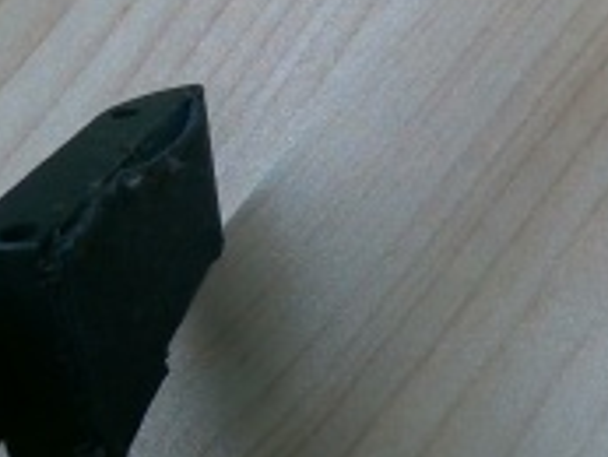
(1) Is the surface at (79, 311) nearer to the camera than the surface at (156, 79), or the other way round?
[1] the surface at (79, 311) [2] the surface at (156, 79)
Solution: 1
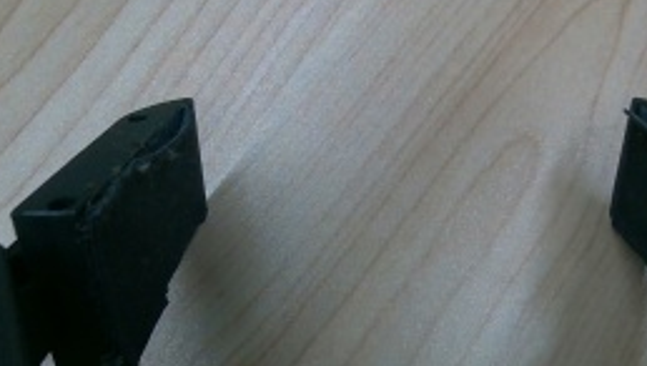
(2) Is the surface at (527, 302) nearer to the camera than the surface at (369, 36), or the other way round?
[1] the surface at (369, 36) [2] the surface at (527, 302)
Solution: 2
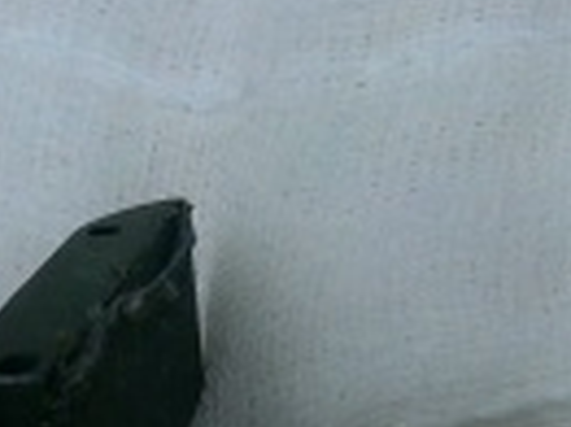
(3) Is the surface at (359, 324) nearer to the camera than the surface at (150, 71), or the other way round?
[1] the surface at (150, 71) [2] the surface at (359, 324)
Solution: 2
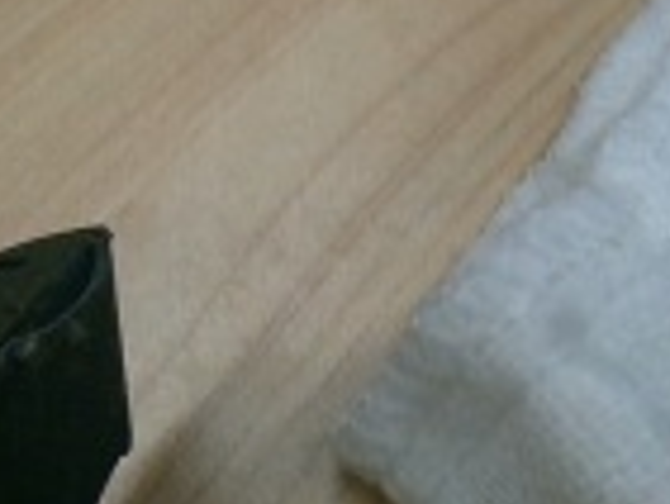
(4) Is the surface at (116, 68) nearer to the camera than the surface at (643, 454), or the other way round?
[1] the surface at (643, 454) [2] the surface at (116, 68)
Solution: 1
